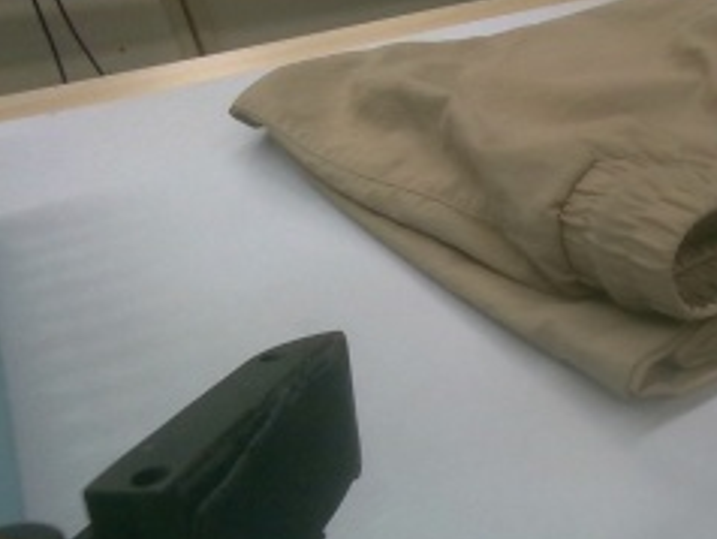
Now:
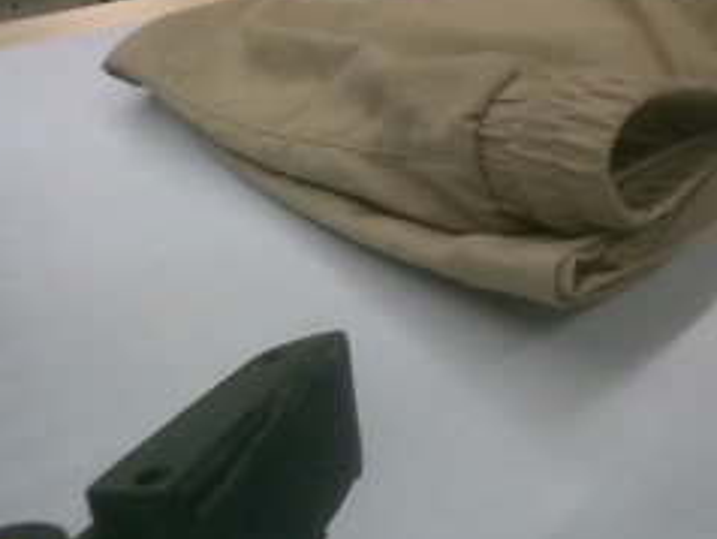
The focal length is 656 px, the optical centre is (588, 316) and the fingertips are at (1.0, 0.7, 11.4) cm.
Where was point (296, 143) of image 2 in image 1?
[403, 193]
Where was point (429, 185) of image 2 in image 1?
[519, 253]
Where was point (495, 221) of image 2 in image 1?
[574, 290]
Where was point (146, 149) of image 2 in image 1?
[261, 182]
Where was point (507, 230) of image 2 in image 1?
[584, 296]
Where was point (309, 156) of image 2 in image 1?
[415, 206]
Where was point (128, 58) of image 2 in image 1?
[254, 105]
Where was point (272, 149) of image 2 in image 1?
[380, 195]
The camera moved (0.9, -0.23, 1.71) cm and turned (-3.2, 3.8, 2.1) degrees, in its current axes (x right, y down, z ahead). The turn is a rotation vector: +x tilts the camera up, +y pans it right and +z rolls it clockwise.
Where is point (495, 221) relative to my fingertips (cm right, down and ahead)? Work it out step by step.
In image 1: (574, 290)
Lens distortion: small
Without the rotation = (574, 290) rotated by (3.2, -3.8, -2.1) degrees = (529, 254)
Parallax in x = 529 - 495 = 34 px
Pixels from centre = 529 - 588 = -59 px
Depth = (focal length * move right - pixels from centre * move ahead) / parallax = (656 * 0.9 - (-59) * 1.71) / 34 = (590.4 - (-100.89)) / 34 = 691.29 / 34 = 20.3 cm
Right of the camera = (x - centre x) * depth / focal length = (495 - 588) * 20.3 / 656 = -2.9 cm
Down from the camera = (y - centre y) * depth / focal length = (221 - 316) * 20.3 / 656 = -2.9 cm
Offset = (right, down, depth) - fingertips = (-2.9, -2.9, 20.3) - (1.0, 0.7, 11.4) = (-3.9, -3.6, 8.9) cm
Would the fingertips close on that exact spot? no
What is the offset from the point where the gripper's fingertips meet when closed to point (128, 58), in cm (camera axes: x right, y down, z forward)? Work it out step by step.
In image 1: (254, 105)
Lens distortion: too large to triangulate
Depth ~ 25.5 cm
Right of the camera ~ -18.1 cm
Down from the camera ~ -10.1 cm
Offset = (right, down, depth) - fingertips = (-18.1, -10.1, 25.5) - (1.0, 0.7, 11.4) = (-19.1, -10.8, 14.1) cm
Would the fingertips close on that exact spot? no
